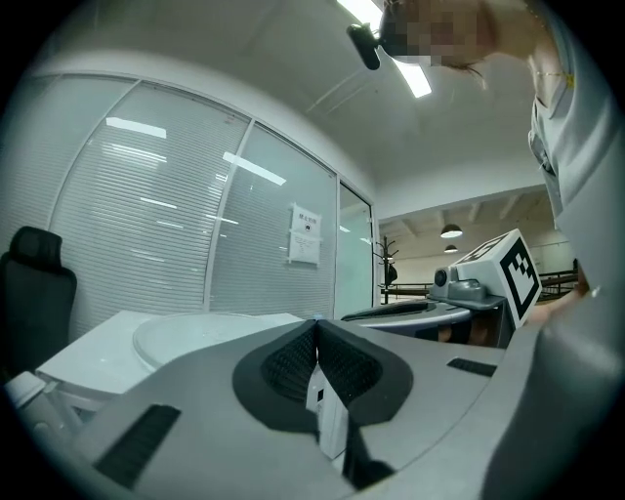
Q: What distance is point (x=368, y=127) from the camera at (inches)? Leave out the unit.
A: 73
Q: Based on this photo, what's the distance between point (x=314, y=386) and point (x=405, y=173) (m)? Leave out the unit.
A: 2.74
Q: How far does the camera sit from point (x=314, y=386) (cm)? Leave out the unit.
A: 16
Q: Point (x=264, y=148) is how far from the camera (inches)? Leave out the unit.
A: 40
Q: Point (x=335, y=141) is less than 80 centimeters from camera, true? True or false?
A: false
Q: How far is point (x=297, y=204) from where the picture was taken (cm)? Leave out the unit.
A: 118
